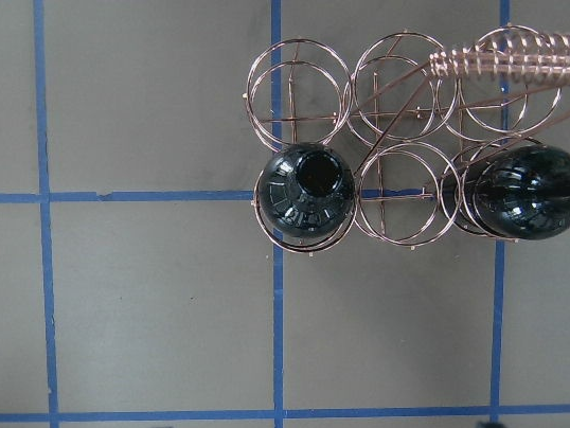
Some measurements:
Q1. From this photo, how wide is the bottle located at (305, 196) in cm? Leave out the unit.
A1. 7

